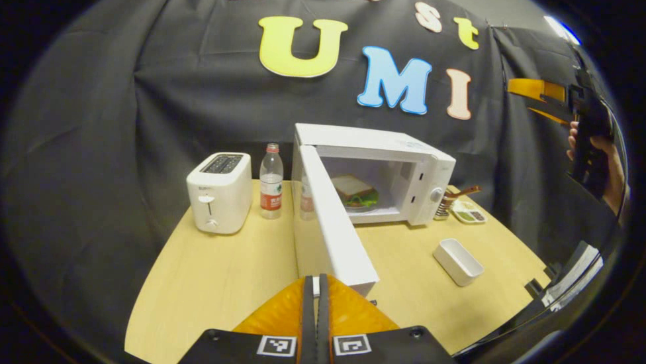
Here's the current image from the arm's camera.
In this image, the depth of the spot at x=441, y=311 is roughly 321 millimetres.
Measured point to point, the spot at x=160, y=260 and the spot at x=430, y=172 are 755 millimetres apart.
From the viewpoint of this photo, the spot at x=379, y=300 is 367 millimetres away.
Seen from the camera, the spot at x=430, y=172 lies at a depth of 557 millimetres.
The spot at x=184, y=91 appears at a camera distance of 600 millimetres.
